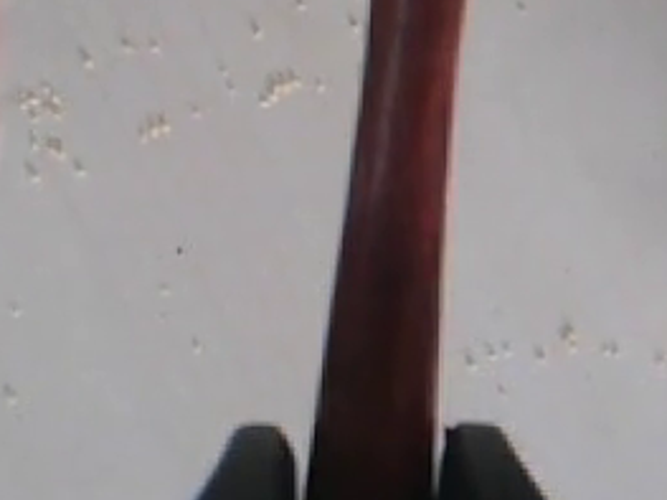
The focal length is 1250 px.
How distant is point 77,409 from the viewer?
254 mm

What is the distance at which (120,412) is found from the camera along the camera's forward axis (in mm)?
255

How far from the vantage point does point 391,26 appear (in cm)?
10.3

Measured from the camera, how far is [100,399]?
0.25 metres

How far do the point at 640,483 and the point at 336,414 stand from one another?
0.579ft

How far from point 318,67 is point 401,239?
0.15 meters

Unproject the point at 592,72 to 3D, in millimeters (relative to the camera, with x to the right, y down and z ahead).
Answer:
(54, -37, 258)

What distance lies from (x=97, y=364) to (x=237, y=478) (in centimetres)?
15.5

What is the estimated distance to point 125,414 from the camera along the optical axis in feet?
0.84

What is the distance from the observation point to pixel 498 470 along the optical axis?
0.349 feet

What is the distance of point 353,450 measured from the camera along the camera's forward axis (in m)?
0.10

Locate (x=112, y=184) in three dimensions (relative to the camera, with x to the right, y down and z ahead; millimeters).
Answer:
(-44, -13, 252)

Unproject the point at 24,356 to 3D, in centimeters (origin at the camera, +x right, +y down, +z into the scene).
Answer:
(-6.1, 2.1, 25.3)

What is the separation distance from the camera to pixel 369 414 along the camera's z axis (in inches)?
4.07

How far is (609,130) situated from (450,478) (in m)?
0.17

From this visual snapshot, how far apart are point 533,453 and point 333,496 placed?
0.17 meters

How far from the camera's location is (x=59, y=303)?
25.3cm
